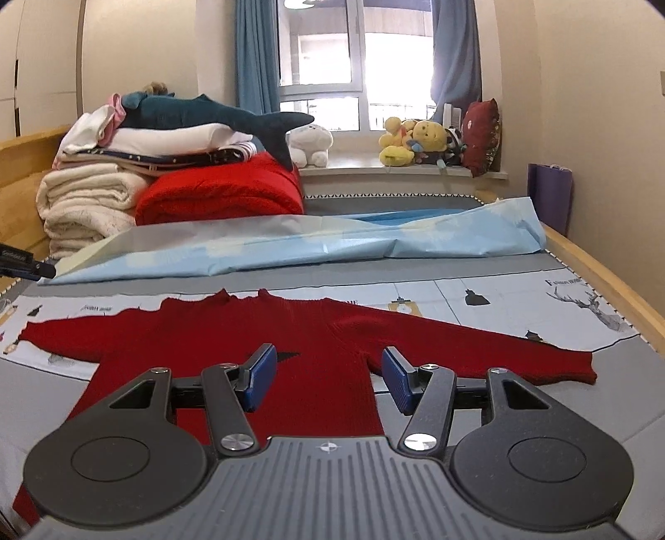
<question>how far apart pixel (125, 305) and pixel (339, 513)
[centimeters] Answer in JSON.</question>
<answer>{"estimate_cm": 82.3}</answer>
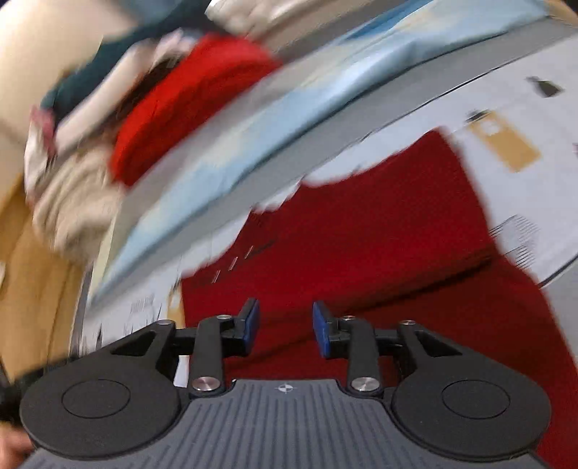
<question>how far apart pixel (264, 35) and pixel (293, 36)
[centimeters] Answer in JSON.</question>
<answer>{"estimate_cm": 11.9}</answer>
